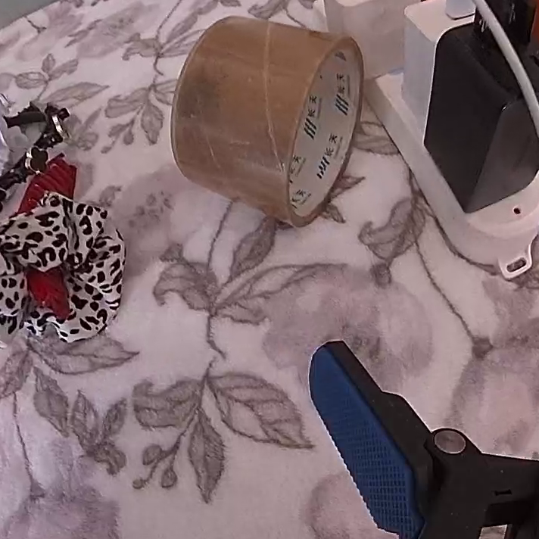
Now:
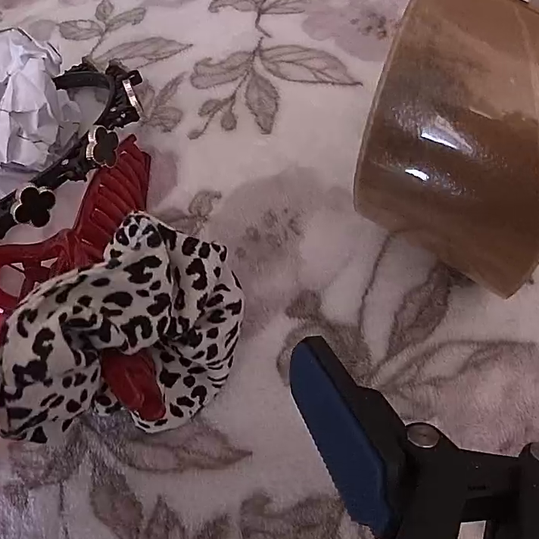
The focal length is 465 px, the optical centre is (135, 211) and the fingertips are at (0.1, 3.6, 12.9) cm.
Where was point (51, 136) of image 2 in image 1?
[5, 157]
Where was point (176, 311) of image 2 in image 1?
[74, 248]
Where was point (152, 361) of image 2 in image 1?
[65, 287]
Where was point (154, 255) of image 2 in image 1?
[54, 211]
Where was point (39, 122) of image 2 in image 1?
out of view
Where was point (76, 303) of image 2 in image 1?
[8, 235]
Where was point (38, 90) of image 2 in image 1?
out of view
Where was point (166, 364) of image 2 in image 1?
[76, 292]
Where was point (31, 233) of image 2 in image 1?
out of view
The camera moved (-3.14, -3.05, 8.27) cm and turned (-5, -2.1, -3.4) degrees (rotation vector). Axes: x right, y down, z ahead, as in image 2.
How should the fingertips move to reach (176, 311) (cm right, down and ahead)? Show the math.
Match in image 1: (74, 248)
Lens distortion: small
Without the rotation = (74, 248) rotated by (5, 2.1, 3.4) degrees = (91, 204)
Disparity in y = 204 - 311 = -107 px
Pixels from centre = 204 - 211 = -7 px
Depth = (focal length · move down - pixels from centre · move ahead) / disparity = (465 · (-3.05) - (-7) · 8.27) / (-107) = (-1418.25 - (-57.89)) / (-107) = -1360.36 / (-107) = 12.7 cm
Right of the camera = (x - centre x) · depth / focal length = (176 - 135) · 12.7 / 465 = 1.1 cm
Down from the camera = (y - centre y) · depth / focal length = (311 - 211) · 12.7 / 465 = 2.7 cm
From the fingertips = (right, down, depth) - fingertips = (1.1, 2.7, 12.7) - (0.1, 3.6, 12.9) = (1.0, -0.9, -0.2) cm
Between the fingers? yes
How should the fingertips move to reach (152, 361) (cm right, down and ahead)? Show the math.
Match in image 1: (65, 287)
Lens distortion: small
Without the rotation = (65, 287) rotated by (5, 2.1, 3.4) degrees = (80, 242)
Disparity in y = 242 - 361 = -119 px
Pixels from centre = 242 - 211 = 31 px
Depth = (focal length · move down - pixels from centre · move ahead) / disparity = (465 · (-3.05) - 31 · 8.27) / (-119) = (-1418.25 - 256.37) / (-119) = -1674.62 / (-119) = 14.1 cm
Right of the camera ≈ 0.5 cm
Down from the camera ≈ 4.7 cm
From the fingertips = (right, down, depth) - fingertips = (0.5, 4.7, 14.1) - (0.1, 3.6, 12.9) = (0.4, 1.1, 1.2) cm
Between the fingers? maybe
